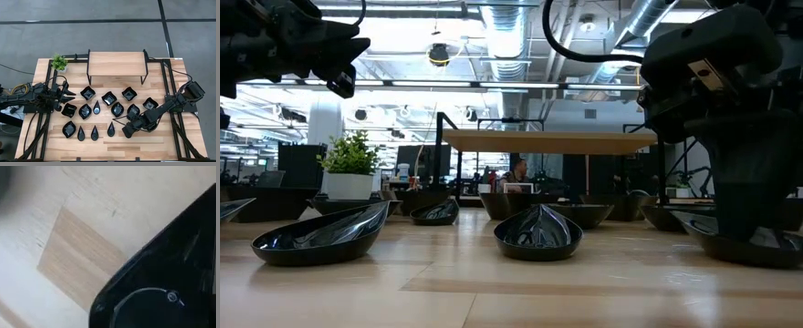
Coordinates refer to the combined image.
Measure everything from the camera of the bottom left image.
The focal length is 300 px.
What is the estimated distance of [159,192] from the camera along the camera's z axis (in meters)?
0.11

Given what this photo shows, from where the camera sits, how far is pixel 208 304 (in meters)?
0.09

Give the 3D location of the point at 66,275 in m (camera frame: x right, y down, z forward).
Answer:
(-0.019, 0.014, 0.152)

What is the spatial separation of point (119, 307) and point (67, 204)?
55 mm

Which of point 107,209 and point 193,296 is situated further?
point 107,209

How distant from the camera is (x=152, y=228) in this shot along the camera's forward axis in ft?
0.39

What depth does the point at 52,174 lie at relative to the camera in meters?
0.14

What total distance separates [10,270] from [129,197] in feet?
0.28

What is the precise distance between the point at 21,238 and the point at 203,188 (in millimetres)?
97

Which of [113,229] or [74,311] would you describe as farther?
[74,311]

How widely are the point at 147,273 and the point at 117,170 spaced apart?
0.142 feet

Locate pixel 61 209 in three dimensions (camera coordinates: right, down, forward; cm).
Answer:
(-1.9, -1.6, 14.2)

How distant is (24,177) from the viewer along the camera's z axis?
0.15 m

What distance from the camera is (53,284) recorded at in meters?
0.16

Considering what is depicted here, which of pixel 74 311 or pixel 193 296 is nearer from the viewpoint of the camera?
pixel 193 296

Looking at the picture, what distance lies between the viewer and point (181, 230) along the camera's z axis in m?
0.10

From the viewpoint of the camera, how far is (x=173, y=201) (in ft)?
0.36
